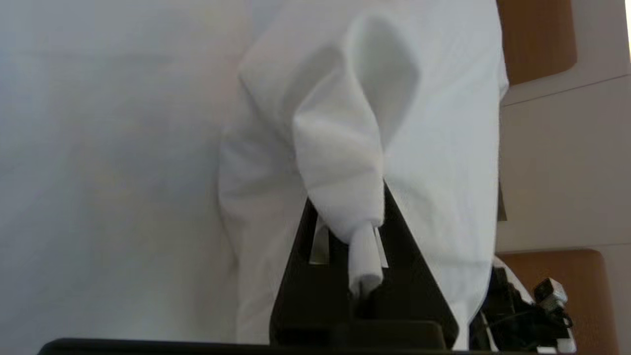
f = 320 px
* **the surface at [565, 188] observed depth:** 100.2cm.
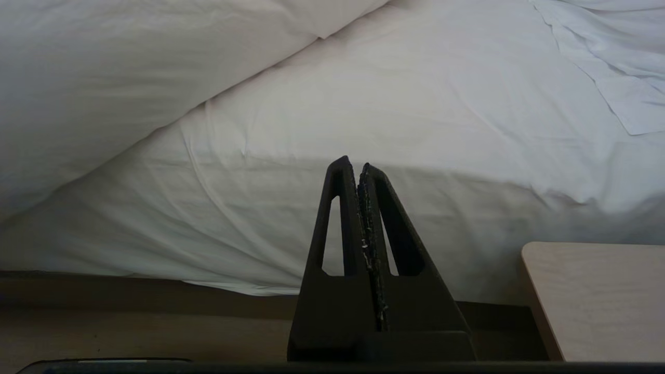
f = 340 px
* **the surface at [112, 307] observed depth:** 76.9cm.
